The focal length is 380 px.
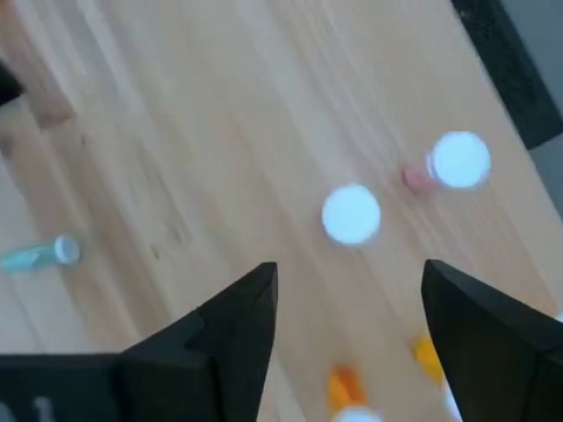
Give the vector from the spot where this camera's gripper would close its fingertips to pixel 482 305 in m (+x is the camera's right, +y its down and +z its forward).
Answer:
(0.019, -0.001, -0.036)

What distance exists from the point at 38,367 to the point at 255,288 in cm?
5.1

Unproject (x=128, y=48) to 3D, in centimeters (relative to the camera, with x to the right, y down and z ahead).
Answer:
(-14.8, -15.9, 38.5)

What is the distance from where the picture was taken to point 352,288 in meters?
0.23

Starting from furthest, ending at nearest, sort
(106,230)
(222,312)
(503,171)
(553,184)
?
(553,184) > (106,230) > (503,171) > (222,312)

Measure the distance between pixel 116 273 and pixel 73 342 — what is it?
0.262 ft

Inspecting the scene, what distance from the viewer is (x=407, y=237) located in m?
0.23

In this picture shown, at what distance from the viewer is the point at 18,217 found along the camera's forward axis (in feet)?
1.28

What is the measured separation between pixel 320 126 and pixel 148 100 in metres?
0.23

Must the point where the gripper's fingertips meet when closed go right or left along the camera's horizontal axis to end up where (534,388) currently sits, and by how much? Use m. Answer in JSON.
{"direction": "right", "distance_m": 0.019}

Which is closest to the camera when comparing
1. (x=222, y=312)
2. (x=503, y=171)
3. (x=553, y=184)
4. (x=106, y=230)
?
(x=222, y=312)

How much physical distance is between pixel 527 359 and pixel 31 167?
1.446 ft

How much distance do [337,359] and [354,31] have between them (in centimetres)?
19.9

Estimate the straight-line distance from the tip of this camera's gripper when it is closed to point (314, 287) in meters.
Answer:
0.12

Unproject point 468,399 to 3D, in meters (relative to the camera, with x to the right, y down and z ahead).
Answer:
(0.040, 0.040, 0.077)

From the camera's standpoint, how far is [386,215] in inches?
8.91

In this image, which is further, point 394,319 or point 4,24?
point 4,24

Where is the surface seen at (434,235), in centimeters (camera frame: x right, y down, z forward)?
(9.4, 1.5, 22.5)

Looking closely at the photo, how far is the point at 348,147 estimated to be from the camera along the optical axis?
8.96 inches

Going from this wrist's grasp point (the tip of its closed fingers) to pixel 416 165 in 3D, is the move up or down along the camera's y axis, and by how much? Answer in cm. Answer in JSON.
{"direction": "up", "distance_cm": 4.6}

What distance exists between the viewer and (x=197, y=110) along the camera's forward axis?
233 mm

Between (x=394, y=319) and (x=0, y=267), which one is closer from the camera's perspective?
(x=394, y=319)

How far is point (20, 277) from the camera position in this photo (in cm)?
39.0

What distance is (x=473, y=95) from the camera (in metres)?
0.22

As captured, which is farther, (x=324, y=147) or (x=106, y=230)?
(x=106, y=230)

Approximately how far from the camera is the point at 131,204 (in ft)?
1.26

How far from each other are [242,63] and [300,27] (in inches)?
1.64
